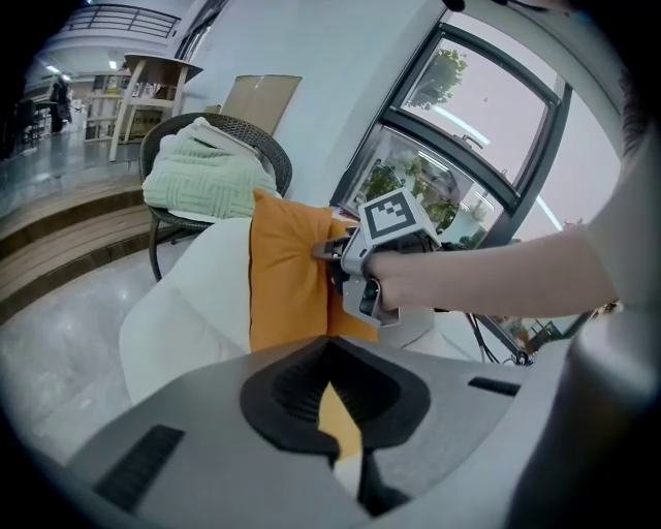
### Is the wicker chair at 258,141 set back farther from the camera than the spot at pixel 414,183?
No

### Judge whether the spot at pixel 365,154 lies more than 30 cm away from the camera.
Yes

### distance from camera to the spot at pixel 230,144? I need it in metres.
About 0.384 m

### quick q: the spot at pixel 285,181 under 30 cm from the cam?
No

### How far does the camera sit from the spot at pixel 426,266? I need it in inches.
About 5.8 in

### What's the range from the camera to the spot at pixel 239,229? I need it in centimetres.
About 32.4 cm

